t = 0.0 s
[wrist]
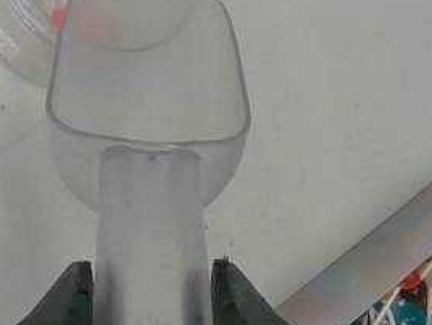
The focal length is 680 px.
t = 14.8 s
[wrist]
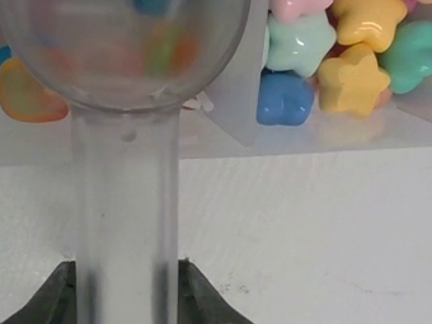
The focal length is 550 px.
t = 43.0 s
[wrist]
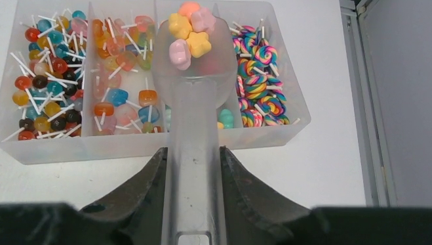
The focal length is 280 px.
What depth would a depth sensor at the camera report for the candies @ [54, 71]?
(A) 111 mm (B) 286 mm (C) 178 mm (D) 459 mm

B

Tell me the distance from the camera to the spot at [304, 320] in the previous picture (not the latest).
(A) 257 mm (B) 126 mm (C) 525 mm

A

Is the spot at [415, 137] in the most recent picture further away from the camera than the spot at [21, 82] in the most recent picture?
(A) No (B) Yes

B

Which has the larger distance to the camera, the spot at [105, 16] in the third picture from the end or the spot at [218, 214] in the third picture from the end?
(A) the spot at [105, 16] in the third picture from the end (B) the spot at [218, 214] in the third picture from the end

B

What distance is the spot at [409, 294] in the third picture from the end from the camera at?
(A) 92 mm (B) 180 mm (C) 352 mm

C

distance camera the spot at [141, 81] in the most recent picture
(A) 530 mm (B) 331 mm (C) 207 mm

B

